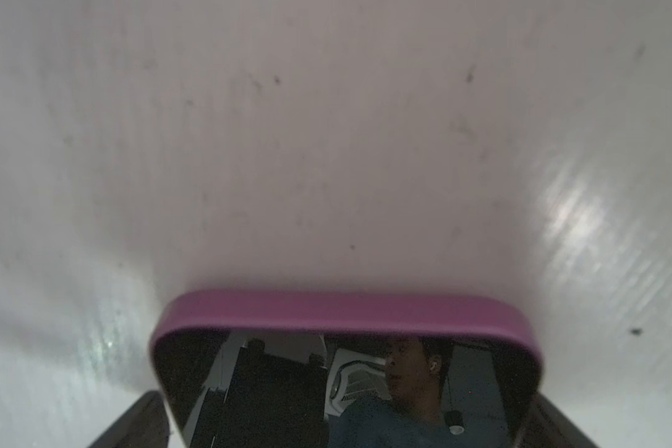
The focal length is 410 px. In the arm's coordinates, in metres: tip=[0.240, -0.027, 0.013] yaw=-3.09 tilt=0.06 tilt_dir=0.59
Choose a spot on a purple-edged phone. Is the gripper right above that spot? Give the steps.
Purple-edged phone: pixel (348, 403)
Going straight down, the gripper lands at: (327, 404)
Offset right in the image ≈ 0.005 m
Offset up in the image ≈ 0.011 m
Image right, in the arm's axes = (cos(yaw), sin(yaw)) = (cos(-3.09), sin(-3.09)) = (-0.999, -0.052)
Image up, in the arm's axes = (-sin(yaw), cos(yaw)) = (0.052, -0.999)
Move = offset right × image right + offset up × image up = 0.005 × (-0.999, -0.052) + 0.011 × (0.052, -0.999) = (-0.004, -0.011) m
New position = tip + move = (0.240, -0.027) + (-0.004, -0.011) = (0.236, -0.038) m
Length of the move = √((-0.004)² + (-0.011)²) = 0.012 m
Lined up (within 0.02 m)? 0.012 < 0.02, so yes
